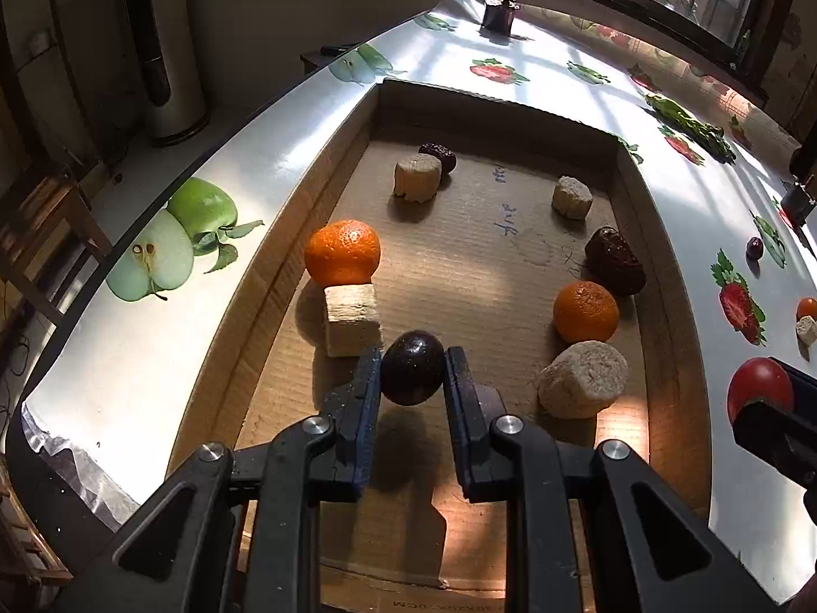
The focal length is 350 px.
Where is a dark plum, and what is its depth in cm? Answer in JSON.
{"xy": [413, 372], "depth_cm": 11.0}
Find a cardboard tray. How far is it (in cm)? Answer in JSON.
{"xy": [666, 281], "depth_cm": 16.2}
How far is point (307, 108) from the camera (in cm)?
24.9
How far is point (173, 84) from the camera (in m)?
1.23
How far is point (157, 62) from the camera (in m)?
1.08
